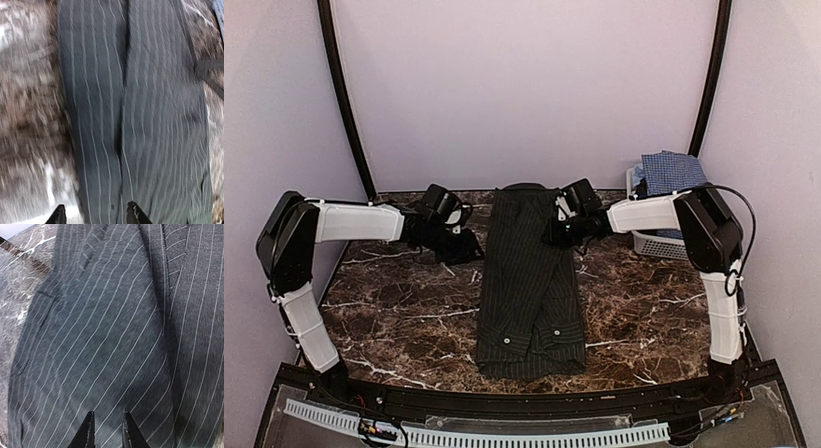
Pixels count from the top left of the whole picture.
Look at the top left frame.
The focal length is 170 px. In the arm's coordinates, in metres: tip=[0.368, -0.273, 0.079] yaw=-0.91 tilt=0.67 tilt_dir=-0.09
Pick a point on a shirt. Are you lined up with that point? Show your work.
Shirt: pixel (153, 124)
Going straight down, the gripper lands at: (64, 183)
Error right in the image: about 0.096 m
Error up in the image: about 0.053 m
Image right, in the arm's axes = (cos(yaw), sin(yaw)) = (cos(-0.91), sin(-0.91)) = (0.614, -0.790)
Image up, in the arm's axes = (-sin(yaw), cos(yaw)) = (0.790, 0.614)
Move = error right * image right + error up * image up = 0.096 * (0.614, -0.790) + 0.053 * (0.790, 0.614) = (0.101, -0.043) m
Goal = tip + move = (0.368, -0.273) + (0.101, -0.043) = (0.469, -0.316) m
Distance to move = sqrt(0.101^2 + (-0.043)^2) = 0.110 m
Lined up (within 0.02 m)? 0.110 >= 0.02, so no
